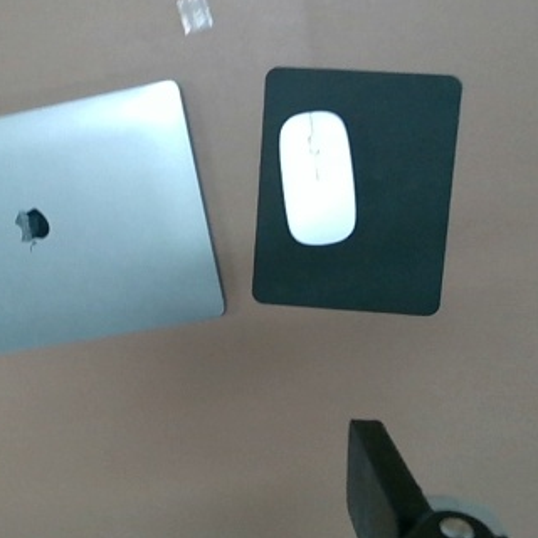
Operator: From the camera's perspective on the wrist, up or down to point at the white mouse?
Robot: up
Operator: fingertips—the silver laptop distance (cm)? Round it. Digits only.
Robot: 44
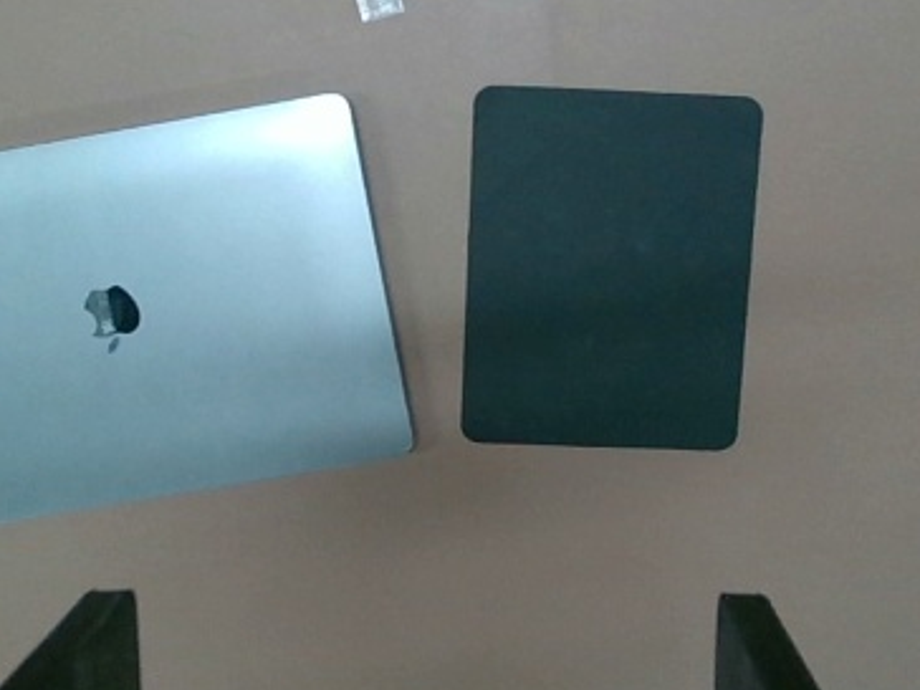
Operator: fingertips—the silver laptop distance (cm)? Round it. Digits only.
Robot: 43
